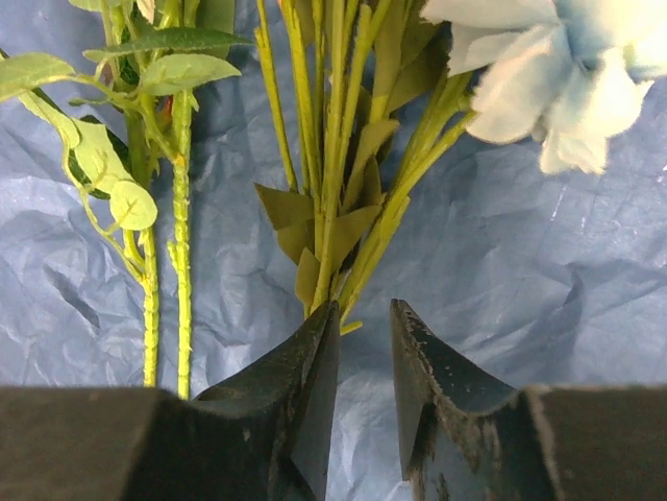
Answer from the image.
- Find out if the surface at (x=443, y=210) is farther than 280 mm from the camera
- No.
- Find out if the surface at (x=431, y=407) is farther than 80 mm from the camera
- No.
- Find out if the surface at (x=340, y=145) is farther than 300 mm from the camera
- No.
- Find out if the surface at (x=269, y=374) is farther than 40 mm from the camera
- Yes.
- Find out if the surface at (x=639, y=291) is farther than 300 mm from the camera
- No.
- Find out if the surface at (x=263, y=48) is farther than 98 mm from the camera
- Yes.
